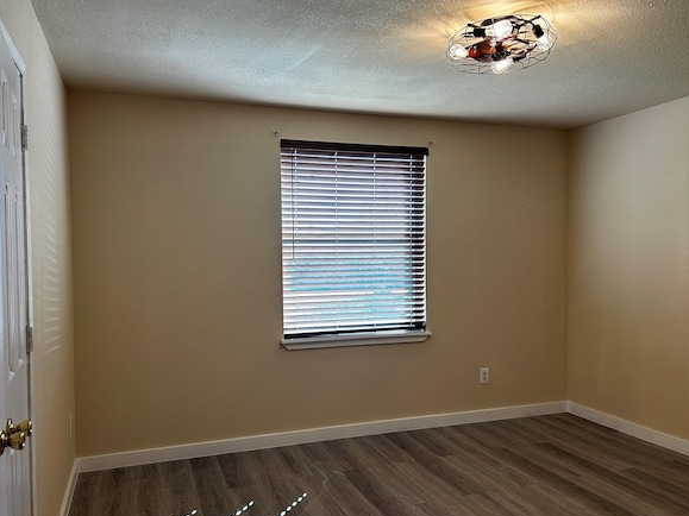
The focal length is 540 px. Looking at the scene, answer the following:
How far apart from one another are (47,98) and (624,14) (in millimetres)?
2631

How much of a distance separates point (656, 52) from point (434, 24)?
4.10 ft

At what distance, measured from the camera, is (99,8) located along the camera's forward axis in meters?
2.28

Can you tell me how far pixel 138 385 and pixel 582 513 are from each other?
276 centimetres

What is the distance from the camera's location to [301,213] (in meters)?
3.94

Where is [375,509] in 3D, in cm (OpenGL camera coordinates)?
(17, -136, -290)

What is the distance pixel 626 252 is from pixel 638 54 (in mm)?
1747

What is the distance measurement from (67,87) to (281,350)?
7.18 ft

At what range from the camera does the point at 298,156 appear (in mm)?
3922

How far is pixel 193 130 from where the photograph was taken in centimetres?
365

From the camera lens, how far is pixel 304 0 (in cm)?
220

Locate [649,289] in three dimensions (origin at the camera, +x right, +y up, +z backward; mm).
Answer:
(2203, -229, -3932)

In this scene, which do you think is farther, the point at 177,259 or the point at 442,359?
the point at 442,359

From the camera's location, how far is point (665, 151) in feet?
12.4

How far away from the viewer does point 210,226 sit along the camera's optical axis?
369 centimetres

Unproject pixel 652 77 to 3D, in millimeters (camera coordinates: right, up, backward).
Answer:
(1814, 1060, -3220)

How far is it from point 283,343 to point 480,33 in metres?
2.36

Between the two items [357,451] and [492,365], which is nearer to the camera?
[357,451]

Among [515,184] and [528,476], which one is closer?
[528,476]

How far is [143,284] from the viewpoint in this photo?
140 inches

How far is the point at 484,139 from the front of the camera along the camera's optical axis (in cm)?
443
